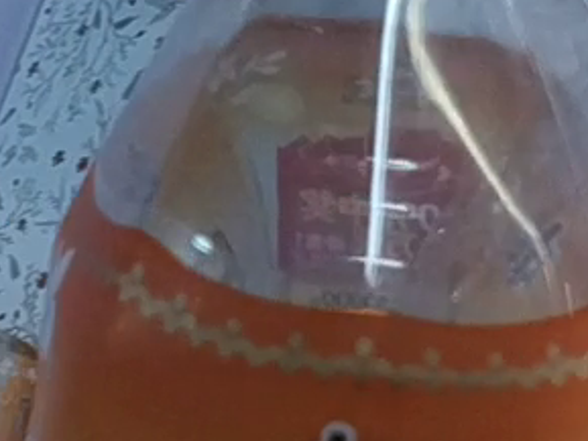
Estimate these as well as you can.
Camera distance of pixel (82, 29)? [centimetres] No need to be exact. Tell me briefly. Looking through the camera, pixel (82, 29) is about 67 centimetres away.
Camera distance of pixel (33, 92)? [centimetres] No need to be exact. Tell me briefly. Looking through the camera, pixel (33, 92) is about 68 centimetres away.
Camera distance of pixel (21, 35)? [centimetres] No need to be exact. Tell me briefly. Looking through the camera, pixel (21, 35) is about 75 centimetres away.
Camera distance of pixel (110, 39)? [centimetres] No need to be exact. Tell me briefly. Looking through the camera, pixel (110, 39) is about 64 centimetres away.
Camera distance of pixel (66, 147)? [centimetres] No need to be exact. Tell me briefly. Looking through the camera, pixel (66, 147) is about 61 centimetres away.
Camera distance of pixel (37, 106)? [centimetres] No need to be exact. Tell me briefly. Looking through the camera, pixel (37, 106) is about 67 centimetres away.
